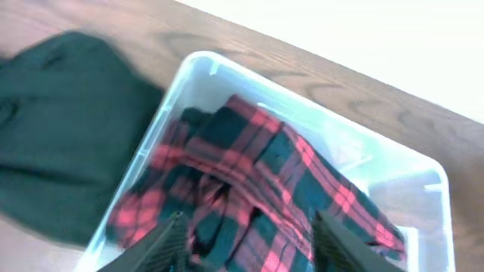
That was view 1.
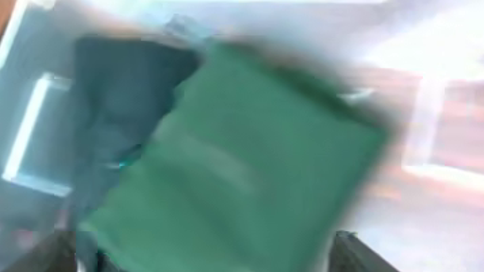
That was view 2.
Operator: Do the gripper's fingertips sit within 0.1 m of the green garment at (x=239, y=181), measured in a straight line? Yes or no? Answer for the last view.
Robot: no
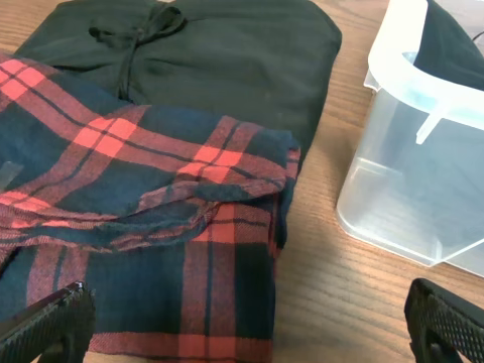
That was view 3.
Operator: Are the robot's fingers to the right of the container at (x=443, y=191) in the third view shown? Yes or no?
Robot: no
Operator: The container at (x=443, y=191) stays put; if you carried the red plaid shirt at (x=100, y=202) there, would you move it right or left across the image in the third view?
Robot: right
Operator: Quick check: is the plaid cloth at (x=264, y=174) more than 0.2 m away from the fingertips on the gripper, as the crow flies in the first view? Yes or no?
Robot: no
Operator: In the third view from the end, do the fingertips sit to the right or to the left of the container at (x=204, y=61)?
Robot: right
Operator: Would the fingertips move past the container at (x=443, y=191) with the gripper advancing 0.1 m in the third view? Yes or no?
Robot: yes
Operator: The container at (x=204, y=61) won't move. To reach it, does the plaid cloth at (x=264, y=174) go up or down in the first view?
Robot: up
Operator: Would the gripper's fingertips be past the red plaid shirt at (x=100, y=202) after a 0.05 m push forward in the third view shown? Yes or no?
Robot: no
